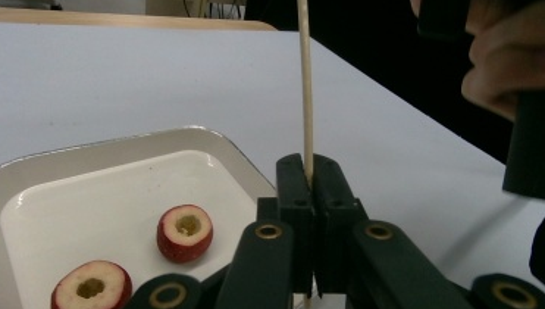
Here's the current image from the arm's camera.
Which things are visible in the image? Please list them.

Two cored red fruits, tray, wooden stick, black gripper, hand, white table

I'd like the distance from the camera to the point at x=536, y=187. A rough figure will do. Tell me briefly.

The depth at the point at x=536, y=187 is 108 mm.

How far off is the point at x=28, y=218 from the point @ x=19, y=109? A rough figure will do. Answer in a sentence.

The straight-line distance between the point @ x=19, y=109 and the point at x=28, y=218 is 106 mm.

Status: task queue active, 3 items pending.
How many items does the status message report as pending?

The status message reports 3 pending items.

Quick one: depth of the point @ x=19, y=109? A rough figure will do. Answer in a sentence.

In camera coordinates, the point @ x=19, y=109 has a depth of 232 mm.

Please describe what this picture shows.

A black gripper holds a thin wooden stick upright over a white surface, beside a pale tray containing two red-skinned fruits with hollowed centres, while part of a hand is visible at the upper right.

